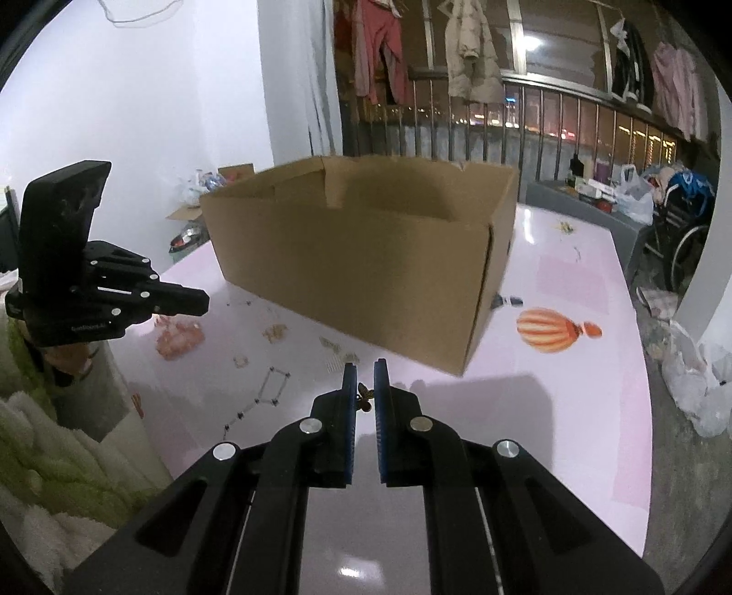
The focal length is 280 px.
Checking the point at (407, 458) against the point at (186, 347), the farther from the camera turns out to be the point at (186, 347).
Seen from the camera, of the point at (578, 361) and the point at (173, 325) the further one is the point at (173, 325).
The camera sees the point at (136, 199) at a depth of 106.3 cm.
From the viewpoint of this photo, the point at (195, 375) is 20.8 cm away.
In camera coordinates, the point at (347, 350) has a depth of 22.1 cm.
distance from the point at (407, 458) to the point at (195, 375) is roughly 21.1 cm
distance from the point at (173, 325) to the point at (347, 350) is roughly 20.6 cm
